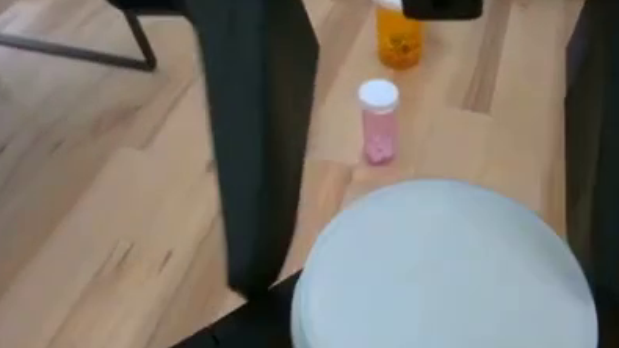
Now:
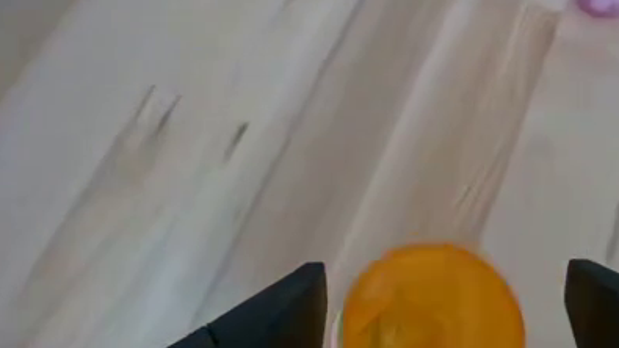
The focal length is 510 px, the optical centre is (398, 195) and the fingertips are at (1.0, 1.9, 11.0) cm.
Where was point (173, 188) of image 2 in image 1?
[128, 291]
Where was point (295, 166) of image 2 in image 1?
[199, 269]
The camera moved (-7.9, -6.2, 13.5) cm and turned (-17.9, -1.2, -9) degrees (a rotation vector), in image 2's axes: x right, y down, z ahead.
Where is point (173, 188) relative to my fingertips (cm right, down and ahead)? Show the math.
Match in image 1: (128, 291)
Lens distortion: small
With the camera's turn undone = (128, 291) rotated by (17.9, 1.2, 9) degrees = (142, 88)
Disparity in y = 88 - 188 = -100 px
Pixels from centre = 88 - 195 = -107 px
Depth = (focal length * move down - pixels from centre * move ahead) / disparity = (510 * (-6.2) - (-107) * 13.5) / (-100) = (-3162 - (-1444.5)) / (-100) = -1717.5 / (-100) = 17.2 cm
Right of the camera = (x - centre x) * depth / focal length = (173 - 398) * 17.2 / 510 = -7.6 cm
Down from the camera = (y - centre y) * depth / focal length = (188 - 195) * 17.2 / 510 = -0.2 cm
Offset = (right, down, depth) - fingertips = (-7.6, -0.2, 17.2) - (1.0, 1.9, 11.0) = (-8.6, -2.1, 6.2) cm
Would the fingertips close on that exact spot? no
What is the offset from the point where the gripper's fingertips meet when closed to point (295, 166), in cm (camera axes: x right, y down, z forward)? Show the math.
Match in image 1: (199, 269)
Lens distortion: small
With the camera's turn undone = (199, 269) rotated by (17.9, 1.2, 9) degrees = (212, 77)
Disparity in y = 77 - 166 = -89 px
Pixels from centre = 77 - 195 = -118 px
Depth = (focal length * move down - pixels from centre * move ahead) / disparity = (510 * (-6.2) - (-118) * 13.5) / (-89) = (-3162 - (-1593)) / (-89) = -1569 / (-89) = 17.6 cm
Right of the camera = (x - centre x) * depth / focal length = (295 - 398) * 17.6 / 510 = -3.6 cm
Down from the camera = (y - centre y) * depth / focal length = (166 - 195) * 17.6 / 510 = -1.0 cm
Offset = (right, down, depth) - fingertips = (-3.6, -1.0, 17.6) - (1.0, 1.9, 11.0) = (-4.6, -2.9, 6.6) cm
Would the fingertips close on that exact spot? no
